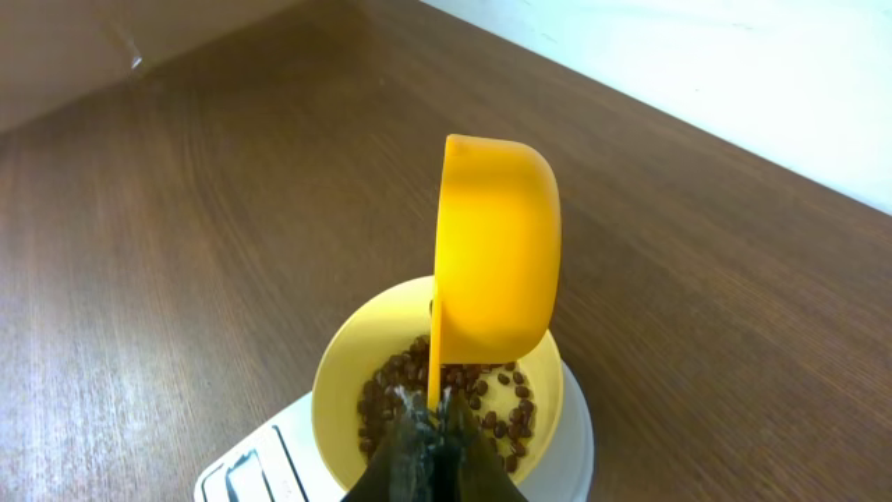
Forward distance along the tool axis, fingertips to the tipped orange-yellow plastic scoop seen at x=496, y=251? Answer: 2.0 centimeters from the fingertips.
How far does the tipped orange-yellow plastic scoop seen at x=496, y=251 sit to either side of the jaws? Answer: Should be 1.2 centimeters right.
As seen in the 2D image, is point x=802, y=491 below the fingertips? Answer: Yes.
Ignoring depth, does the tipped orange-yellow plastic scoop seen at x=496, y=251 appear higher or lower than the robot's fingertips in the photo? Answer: In the photo, the tipped orange-yellow plastic scoop seen at x=496, y=251 appears higher than the robot's fingertips.
